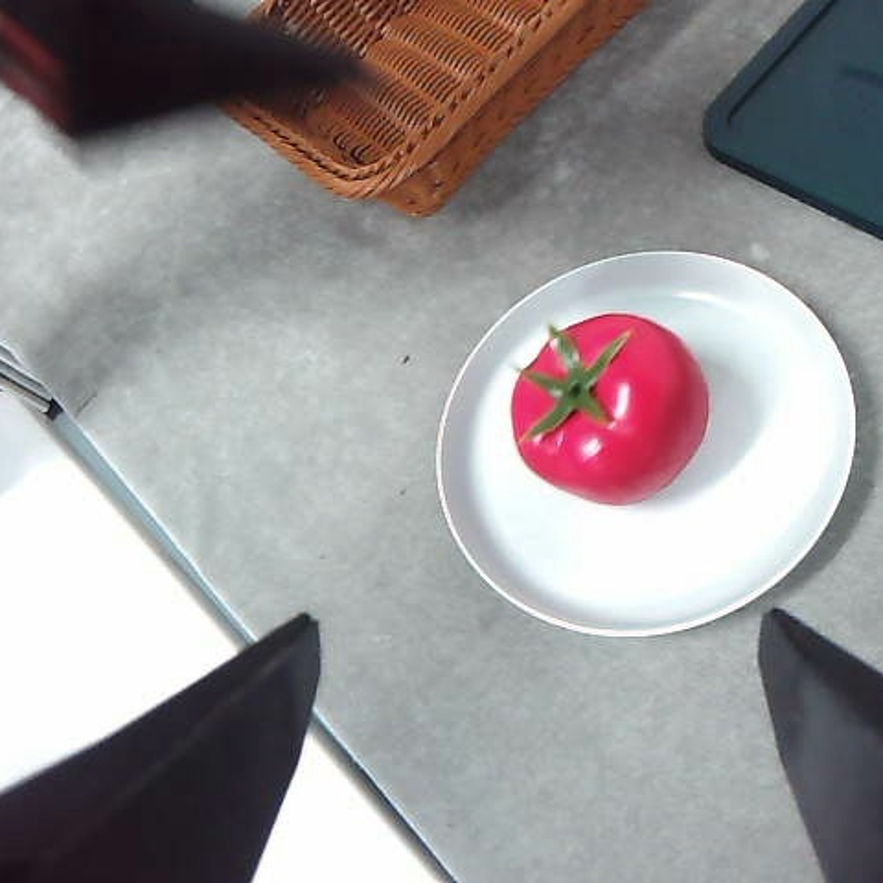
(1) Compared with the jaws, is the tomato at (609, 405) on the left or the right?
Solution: The answer is right.
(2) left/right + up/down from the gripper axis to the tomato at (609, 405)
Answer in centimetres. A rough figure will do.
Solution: Move the gripper 3 cm right and 3 cm down.
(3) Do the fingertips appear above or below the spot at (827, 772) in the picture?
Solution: The fingertips appear above the spot at (827, 772) in the picture.
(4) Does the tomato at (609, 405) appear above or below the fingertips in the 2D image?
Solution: The tomato at (609, 405) appears above the fingertips in the 2D image.
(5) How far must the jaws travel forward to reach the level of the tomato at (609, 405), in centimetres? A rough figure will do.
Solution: The tomato at (609, 405) is 20 cm ahead.
